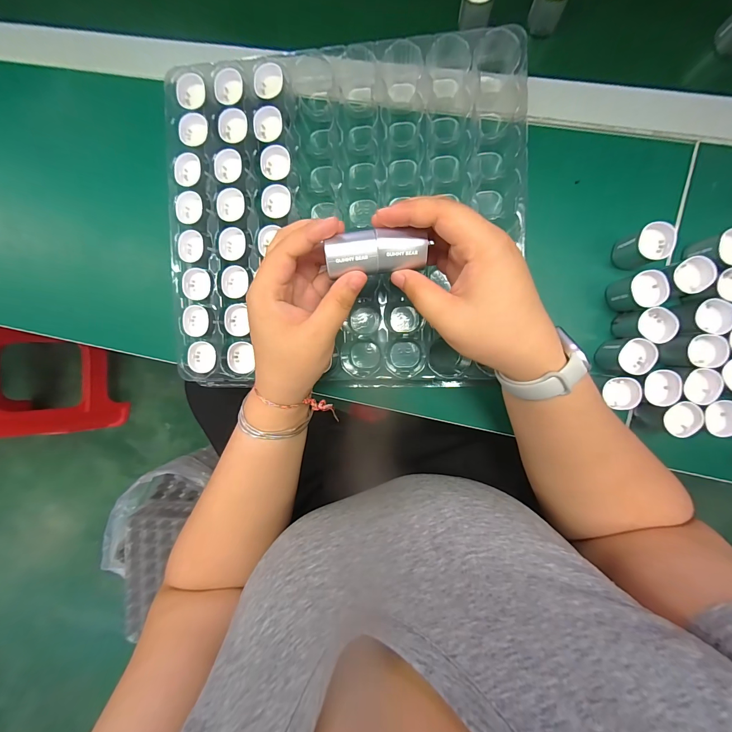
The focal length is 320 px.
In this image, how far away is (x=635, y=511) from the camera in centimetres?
24.6

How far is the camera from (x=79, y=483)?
1.19m

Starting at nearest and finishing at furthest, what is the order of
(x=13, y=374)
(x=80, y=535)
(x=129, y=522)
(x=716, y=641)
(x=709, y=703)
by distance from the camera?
(x=709, y=703)
(x=716, y=641)
(x=129, y=522)
(x=13, y=374)
(x=80, y=535)

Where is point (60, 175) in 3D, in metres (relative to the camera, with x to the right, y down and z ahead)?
(-0.407, -0.254, 0.428)

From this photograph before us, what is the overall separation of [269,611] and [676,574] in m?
0.25

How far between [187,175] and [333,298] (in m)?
0.23

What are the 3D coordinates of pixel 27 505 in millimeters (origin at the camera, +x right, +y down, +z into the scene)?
(-1281, 529, 1215)

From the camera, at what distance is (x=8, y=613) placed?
130.1 cm

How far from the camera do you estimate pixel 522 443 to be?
0.921 ft

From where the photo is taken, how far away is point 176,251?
0.31 m

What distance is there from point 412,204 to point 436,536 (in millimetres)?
212

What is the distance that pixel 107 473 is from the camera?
1178 mm

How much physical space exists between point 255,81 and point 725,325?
46.3cm

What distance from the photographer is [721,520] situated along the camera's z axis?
3.431ft

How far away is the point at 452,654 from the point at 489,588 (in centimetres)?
3.9

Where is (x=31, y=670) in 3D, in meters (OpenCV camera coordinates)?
(-1.304, 1.184, 1.250)

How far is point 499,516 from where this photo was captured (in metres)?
0.22

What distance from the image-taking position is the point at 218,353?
31.4 centimetres

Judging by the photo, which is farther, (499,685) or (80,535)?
(80,535)

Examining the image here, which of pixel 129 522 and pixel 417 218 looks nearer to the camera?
pixel 417 218

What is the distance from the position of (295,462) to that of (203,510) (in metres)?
0.09

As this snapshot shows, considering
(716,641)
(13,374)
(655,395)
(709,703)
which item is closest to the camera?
(709,703)

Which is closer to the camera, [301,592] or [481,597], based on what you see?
[481,597]
